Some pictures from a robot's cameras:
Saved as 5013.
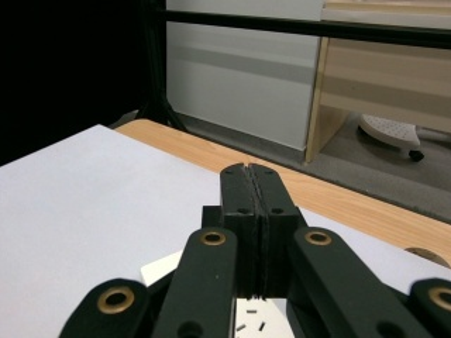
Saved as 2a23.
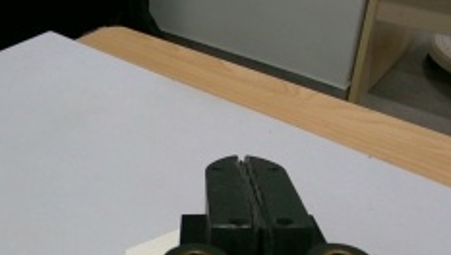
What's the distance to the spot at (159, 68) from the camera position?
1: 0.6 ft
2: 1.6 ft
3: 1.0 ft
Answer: 2
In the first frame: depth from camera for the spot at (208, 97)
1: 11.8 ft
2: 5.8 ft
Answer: 2
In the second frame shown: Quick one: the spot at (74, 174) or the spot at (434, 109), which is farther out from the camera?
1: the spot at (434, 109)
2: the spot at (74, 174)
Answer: 1
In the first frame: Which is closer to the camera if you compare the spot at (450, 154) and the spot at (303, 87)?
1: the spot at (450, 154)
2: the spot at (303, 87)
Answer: 2
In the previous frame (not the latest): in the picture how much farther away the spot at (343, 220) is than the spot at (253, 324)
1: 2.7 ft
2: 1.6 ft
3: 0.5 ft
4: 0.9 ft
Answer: 3
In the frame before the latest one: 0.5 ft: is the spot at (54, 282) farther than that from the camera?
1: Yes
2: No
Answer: 1
